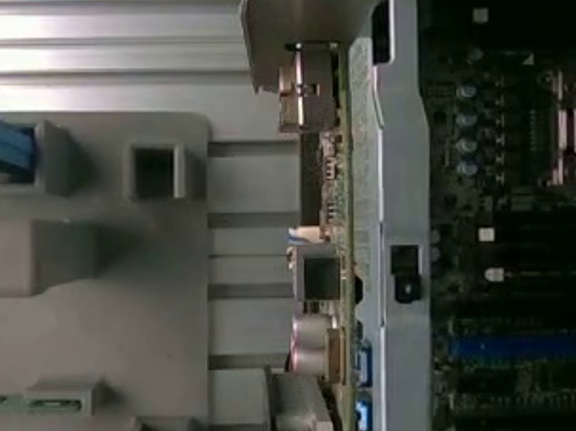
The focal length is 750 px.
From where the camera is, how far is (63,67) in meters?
0.418

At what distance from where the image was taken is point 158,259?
0.413 metres

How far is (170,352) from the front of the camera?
1.351 ft

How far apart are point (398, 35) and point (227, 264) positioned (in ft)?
0.623

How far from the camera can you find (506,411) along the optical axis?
406mm

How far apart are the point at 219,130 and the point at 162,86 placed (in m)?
0.040

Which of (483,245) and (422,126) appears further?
(483,245)

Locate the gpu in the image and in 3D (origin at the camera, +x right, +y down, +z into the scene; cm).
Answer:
(305, 420), at (0.3, 3.9, 14.2)

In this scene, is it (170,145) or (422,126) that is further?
(170,145)

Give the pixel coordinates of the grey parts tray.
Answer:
[6,304]

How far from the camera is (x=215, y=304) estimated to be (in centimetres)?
41.9

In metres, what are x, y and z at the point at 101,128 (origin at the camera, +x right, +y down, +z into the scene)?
(-0.103, -0.048, 0.414)

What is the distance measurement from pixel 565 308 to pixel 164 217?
0.739 feet

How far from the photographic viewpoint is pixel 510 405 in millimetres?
407

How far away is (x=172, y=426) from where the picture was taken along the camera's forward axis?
400 mm

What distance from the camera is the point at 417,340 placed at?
0.253 meters

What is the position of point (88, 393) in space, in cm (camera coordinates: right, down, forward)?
(-10.4, 9.3, 38.4)

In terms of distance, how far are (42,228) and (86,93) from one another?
159mm

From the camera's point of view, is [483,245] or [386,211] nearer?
[386,211]
